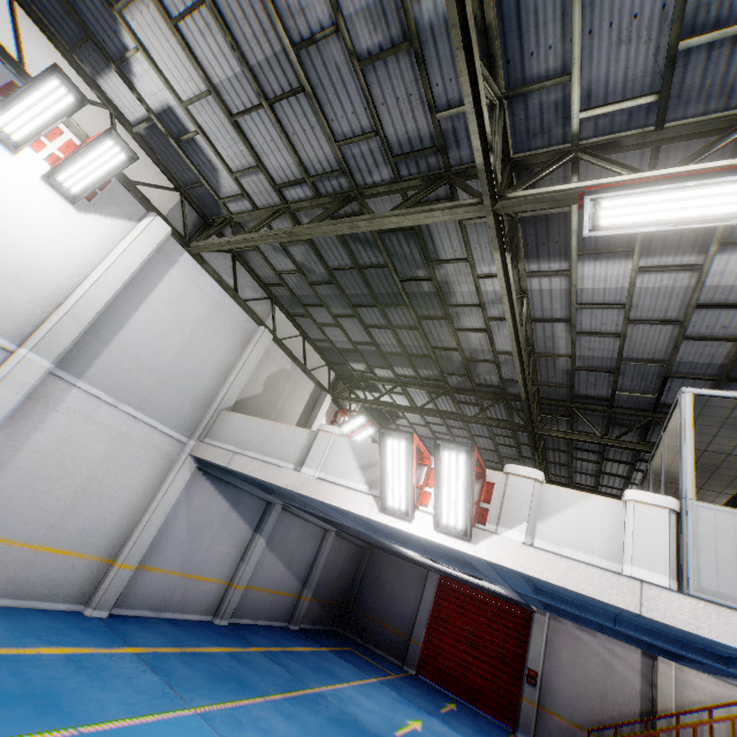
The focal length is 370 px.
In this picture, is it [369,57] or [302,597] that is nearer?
[369,57]

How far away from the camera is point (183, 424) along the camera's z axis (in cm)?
966

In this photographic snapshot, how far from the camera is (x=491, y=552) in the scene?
18.4 ft

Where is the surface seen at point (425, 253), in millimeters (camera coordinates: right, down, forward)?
(1237, -2487, 8000)

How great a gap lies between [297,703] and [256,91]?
12.3 meters

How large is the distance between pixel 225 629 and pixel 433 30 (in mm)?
14365

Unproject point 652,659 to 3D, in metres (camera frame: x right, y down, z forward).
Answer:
(9.70, 9.93, 12.59)

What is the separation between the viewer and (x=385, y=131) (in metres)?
6.15

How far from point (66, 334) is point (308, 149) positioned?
590cm

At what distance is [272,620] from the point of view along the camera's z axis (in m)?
13.2

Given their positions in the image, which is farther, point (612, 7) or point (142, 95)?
point (142, 95)

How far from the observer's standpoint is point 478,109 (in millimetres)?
4340

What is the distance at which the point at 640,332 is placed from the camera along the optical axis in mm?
7766

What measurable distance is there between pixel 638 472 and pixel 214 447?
14.2 m

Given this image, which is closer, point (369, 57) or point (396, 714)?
point (369, 57)

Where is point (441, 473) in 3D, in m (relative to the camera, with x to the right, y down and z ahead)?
(1.15, 1.66, 5.82)

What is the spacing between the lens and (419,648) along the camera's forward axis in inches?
600

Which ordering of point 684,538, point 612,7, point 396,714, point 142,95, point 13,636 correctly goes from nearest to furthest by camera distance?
point 612,7, point 684,538, point 13,636, point 142,95, point 396,714

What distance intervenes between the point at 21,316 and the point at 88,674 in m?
6.27

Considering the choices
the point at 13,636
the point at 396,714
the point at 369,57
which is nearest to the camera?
the point at 369,57

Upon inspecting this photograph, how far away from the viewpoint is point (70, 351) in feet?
24.5

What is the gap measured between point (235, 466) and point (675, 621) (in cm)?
808

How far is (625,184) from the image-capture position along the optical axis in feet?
13.8
